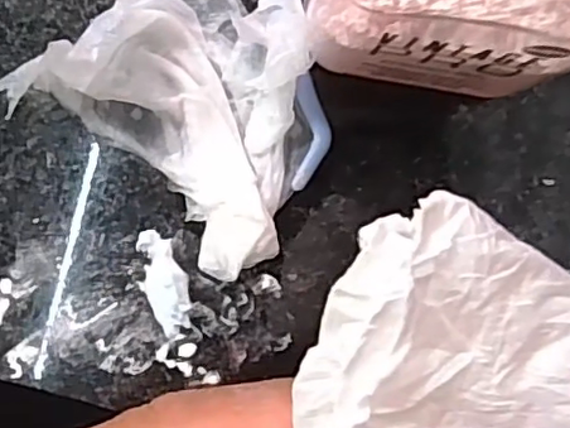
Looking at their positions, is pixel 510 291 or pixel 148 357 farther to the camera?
pixel 148 357

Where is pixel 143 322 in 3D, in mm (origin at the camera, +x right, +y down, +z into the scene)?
(-26, 20, 129)

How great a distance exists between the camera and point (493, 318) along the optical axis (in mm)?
91

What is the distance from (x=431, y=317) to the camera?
8.9cm

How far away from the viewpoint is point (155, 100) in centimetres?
12.3

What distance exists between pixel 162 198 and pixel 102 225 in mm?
12

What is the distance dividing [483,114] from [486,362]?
0.179 ft

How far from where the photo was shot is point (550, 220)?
13.4cm

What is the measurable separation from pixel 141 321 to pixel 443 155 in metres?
0.062

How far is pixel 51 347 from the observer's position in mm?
128

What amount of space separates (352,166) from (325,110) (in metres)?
0.011

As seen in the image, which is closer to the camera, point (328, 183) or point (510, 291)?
point (510, 291)

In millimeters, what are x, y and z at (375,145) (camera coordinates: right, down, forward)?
(16, -13, 132)

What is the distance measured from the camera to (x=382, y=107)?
0.131 m

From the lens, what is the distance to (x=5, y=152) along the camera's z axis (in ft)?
0.413

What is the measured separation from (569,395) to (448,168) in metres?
0.048

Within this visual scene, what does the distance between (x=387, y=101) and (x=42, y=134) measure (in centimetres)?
6.4

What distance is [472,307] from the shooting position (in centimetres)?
9.0

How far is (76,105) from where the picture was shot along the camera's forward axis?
0.126 m

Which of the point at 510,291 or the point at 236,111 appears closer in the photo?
the point at 510,291

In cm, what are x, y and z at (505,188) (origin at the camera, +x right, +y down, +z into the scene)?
(3.9, -0.5, 13.3)
